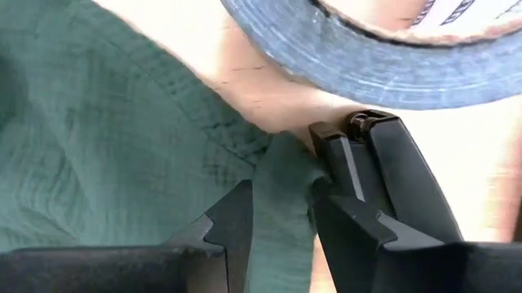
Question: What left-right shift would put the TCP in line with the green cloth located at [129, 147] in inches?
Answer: left by 3.0 inches

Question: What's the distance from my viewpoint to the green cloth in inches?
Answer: about 5.2 inches

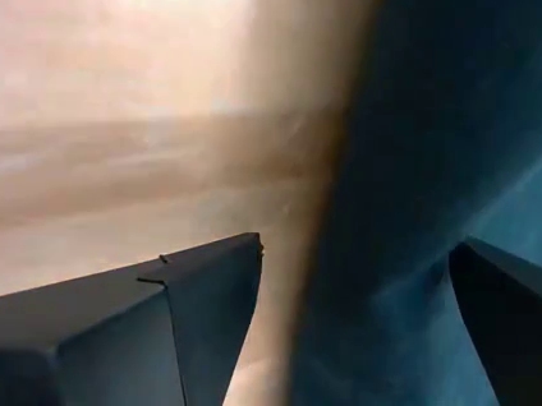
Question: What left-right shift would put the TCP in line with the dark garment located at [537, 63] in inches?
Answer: right by 1.5 inches

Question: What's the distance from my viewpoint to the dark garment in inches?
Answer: about 3.6 inches

